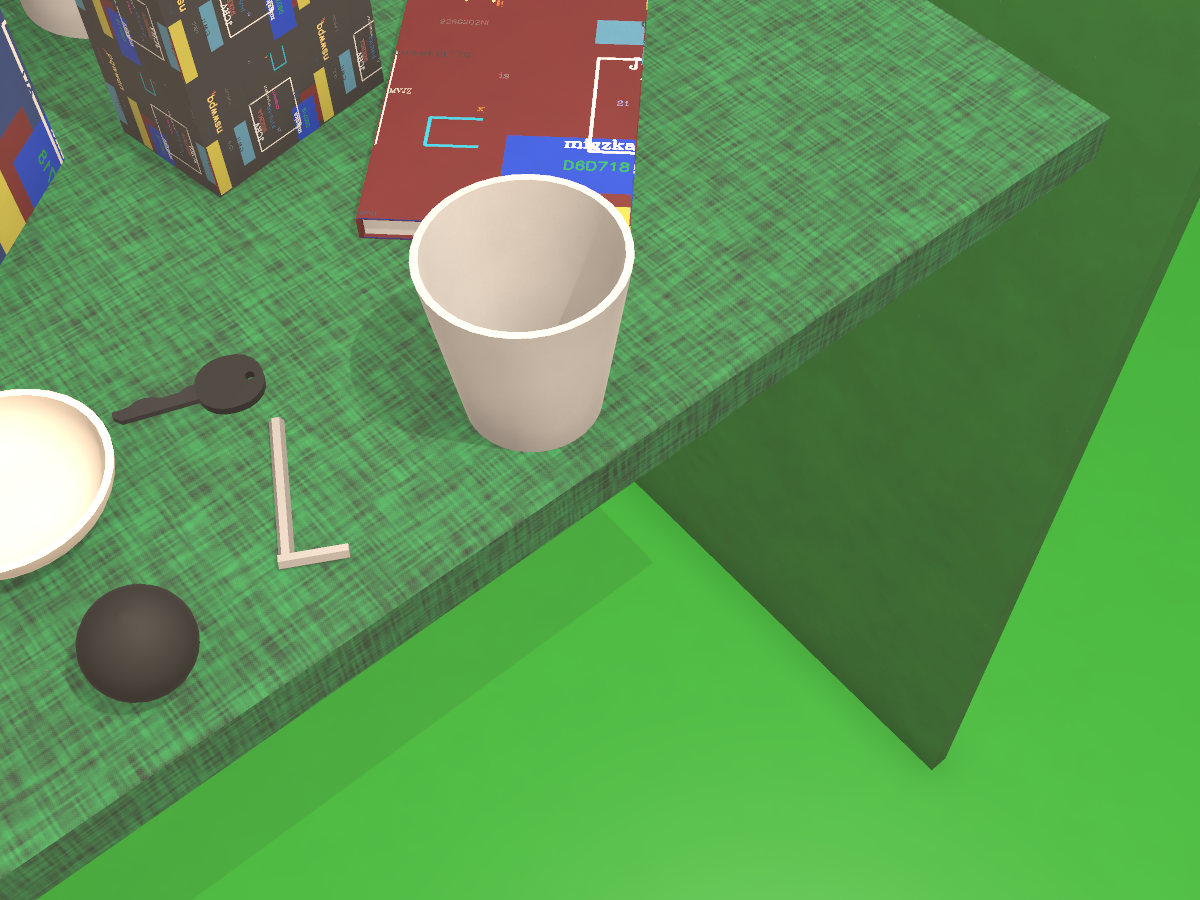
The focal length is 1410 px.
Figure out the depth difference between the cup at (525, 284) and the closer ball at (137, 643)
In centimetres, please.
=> 9.4 centimeters.
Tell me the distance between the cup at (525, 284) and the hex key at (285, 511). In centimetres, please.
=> 12.7 centimeters.
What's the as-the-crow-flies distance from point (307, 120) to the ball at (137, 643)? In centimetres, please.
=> 28.4 centimeters.
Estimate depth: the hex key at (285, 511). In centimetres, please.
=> 52.4 centimeters.
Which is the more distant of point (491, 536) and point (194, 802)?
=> Point (194, 802).
